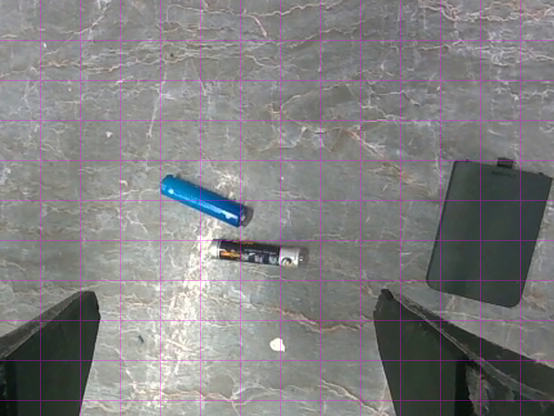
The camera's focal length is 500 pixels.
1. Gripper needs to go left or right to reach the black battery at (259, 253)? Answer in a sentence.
Measured against the claw, the black battery at (259, 253) lies right.
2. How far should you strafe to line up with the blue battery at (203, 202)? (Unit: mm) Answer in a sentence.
The left-right offset of the blue battery at (203, 202) with respect to the end effector is 15 mm to the left.
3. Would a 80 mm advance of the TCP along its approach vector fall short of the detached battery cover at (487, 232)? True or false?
False
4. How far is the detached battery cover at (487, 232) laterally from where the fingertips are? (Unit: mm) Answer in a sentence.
In the left-right direction, the detached battery cover at (487, 232) is displaced from the claw by 106 mm to the right.
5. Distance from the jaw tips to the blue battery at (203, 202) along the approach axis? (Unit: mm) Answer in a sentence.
Measured along the approach axis, the fingertips are short of the blue battery at (203, 202) by 83 mm.
